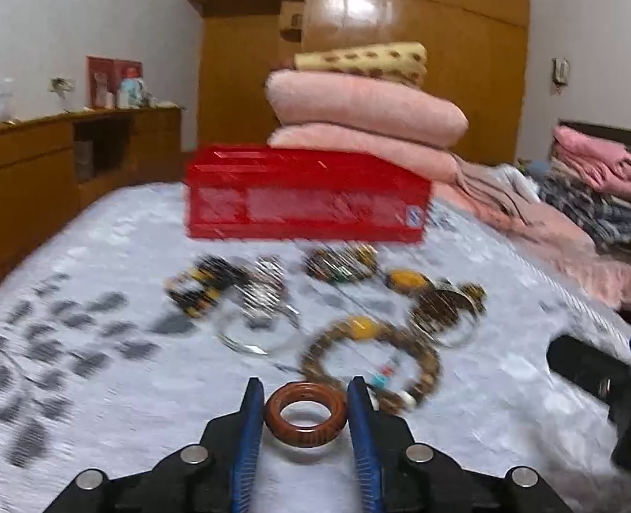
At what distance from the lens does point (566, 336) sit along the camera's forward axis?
0.113 metres

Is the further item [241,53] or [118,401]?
[241,53]

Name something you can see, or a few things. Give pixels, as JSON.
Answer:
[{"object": "reddish-brown ring", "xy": [304, 415]}]

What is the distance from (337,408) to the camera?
0.112 metres

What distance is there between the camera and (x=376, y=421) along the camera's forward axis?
0.089 m

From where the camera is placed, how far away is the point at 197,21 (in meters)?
3.326

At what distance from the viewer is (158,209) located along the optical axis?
0.402 meters

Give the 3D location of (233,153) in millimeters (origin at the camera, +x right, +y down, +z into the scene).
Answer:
(-121, -155, 502)

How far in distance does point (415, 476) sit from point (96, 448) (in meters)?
0.119

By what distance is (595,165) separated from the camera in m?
0.909

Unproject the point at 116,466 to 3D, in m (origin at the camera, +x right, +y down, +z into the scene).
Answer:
(-0.075, 0.076, 0.100)

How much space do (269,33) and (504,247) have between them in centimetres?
398.8

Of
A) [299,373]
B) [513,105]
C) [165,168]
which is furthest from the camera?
[513,105]

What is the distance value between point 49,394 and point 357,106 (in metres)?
1.077

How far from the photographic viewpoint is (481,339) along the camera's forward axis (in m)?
0.206

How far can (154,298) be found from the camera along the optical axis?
21.5cm

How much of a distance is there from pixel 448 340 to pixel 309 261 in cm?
12.6
